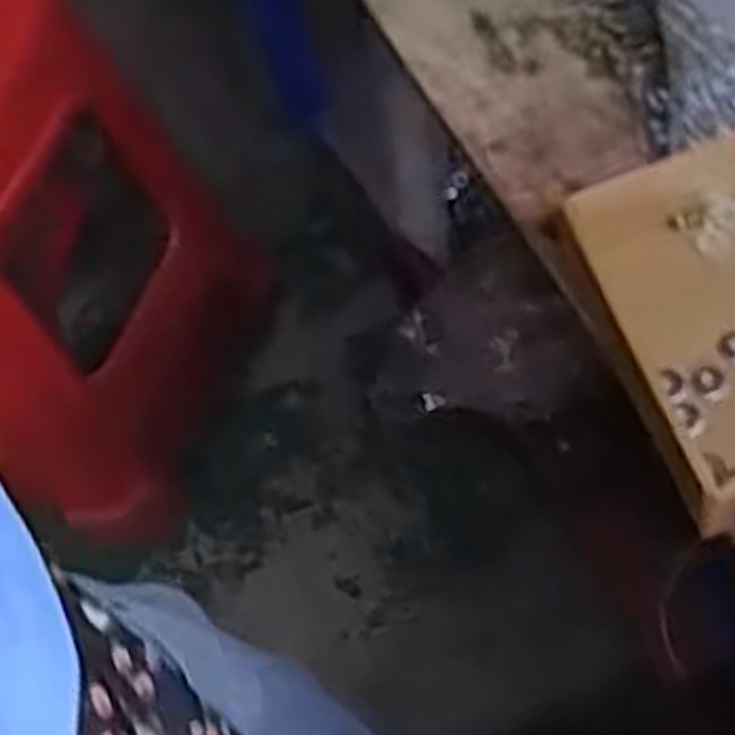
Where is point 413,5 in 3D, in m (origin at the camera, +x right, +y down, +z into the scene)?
(0.030, -0.204, 0.771)

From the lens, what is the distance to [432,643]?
137.7 cm

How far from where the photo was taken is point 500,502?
1381 millimetres

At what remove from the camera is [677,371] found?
63.5 centimetres

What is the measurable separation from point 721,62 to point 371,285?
0.958 meters

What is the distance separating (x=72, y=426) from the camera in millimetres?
1205

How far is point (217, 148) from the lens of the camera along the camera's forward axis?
6.244 feet

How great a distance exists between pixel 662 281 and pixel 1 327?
25.35 inches

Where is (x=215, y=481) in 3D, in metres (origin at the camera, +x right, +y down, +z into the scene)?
(-0.166, 0.130, 1.456)

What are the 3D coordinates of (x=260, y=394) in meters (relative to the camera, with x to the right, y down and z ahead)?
(-0.125, 0.037, 1.573)

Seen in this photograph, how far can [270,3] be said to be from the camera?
6.102 feet

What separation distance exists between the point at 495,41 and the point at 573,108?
64 millimetres

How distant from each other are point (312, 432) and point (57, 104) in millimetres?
493

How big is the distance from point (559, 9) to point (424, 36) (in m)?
0.078

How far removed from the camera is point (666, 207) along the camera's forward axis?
66.2cm

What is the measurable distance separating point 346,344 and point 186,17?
1.894ft

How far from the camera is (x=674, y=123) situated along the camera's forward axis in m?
0.675

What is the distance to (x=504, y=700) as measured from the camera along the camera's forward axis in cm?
134.4
